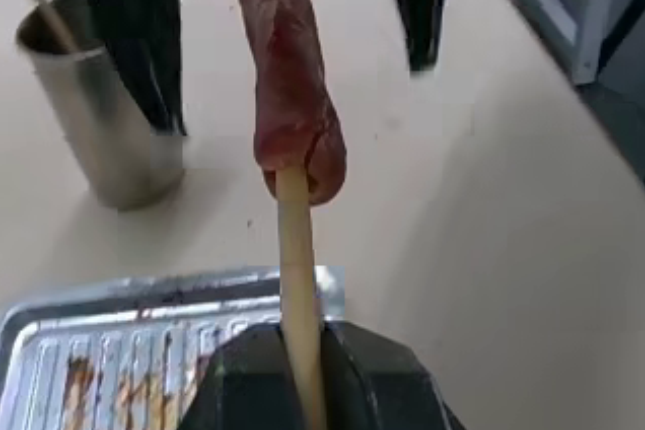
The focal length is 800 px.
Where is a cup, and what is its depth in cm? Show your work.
Location: (132, 165)
Endpoints: (52, 1), (156, 199)
Apparent size = sqrt((156 - 52)**2 + (199 - 1)**2) = 224 px
Physical size ~ 9.6 cm
Distance = focal length * physical size / apparent size = 800 * 9.6 / 224 = 34.3 cm
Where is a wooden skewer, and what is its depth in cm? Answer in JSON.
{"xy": [55, 23], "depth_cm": 34.2}
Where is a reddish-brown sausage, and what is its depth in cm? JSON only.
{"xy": [299, 130], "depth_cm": 12.1}
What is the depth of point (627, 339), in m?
0.272
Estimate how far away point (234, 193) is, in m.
0.366
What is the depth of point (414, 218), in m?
0.333
